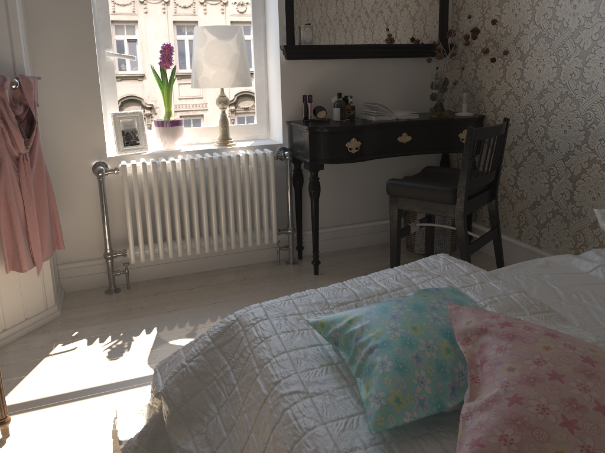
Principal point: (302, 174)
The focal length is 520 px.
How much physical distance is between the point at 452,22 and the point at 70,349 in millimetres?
2737

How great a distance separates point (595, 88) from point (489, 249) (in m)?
1.14

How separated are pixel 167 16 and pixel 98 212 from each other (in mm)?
1135

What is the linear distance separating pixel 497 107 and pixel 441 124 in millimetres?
346

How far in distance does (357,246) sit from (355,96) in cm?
93

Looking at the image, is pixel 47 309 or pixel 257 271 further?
pixel 257 271

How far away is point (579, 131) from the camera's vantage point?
7.96ft

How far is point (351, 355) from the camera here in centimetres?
101

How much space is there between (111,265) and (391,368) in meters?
2.10

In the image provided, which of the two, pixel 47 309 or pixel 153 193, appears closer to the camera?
pixel 47 309

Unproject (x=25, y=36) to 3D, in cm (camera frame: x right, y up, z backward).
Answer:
(-125, 62, -235)

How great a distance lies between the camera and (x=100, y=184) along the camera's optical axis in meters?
2.58

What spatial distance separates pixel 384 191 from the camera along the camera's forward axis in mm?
3291

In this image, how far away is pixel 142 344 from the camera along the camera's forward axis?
2182 millimetres

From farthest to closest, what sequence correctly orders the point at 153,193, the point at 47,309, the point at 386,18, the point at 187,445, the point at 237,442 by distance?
1. the point at 386,18
2. the point at 153,193
3. the point at 47,309
4. the point at 187,445
5. the point at 237,442

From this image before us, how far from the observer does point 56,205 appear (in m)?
2.39

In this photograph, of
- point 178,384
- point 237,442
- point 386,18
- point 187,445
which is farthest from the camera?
point 386,18

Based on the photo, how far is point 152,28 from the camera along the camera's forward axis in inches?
113

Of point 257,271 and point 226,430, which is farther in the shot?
point 257,271

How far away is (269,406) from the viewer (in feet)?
3.39

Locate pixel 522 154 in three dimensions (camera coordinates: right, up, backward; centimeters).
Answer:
(117, 11, -278)

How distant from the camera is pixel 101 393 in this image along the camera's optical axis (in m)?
1.85

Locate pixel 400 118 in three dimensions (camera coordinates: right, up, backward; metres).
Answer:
(0.55, 0.31, -2.92)
